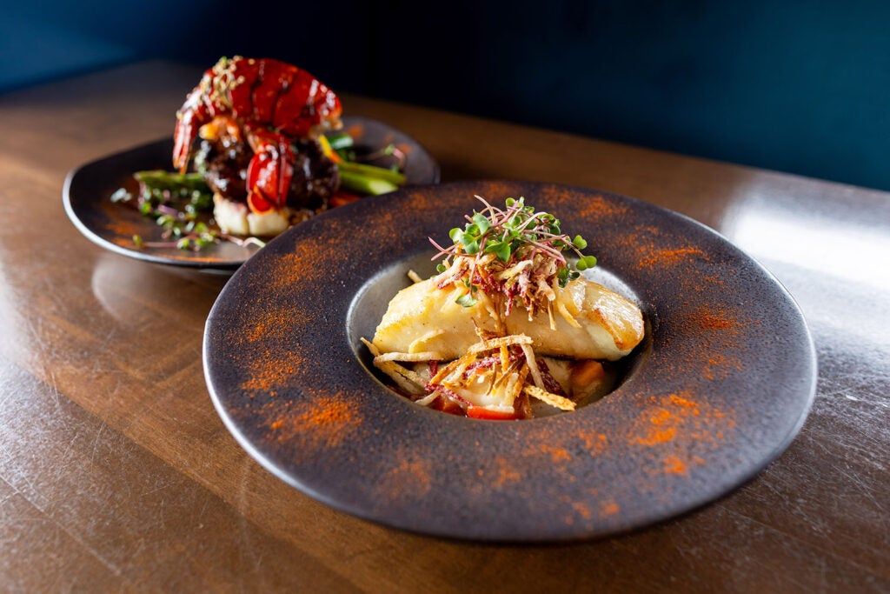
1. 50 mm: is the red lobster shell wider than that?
yes
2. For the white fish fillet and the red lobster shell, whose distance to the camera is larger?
the red lobster shell
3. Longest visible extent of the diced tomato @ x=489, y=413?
24 mm
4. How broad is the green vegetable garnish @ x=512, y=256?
77 mm
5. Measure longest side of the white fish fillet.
127 mm
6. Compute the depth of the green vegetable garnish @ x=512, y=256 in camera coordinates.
444 mm
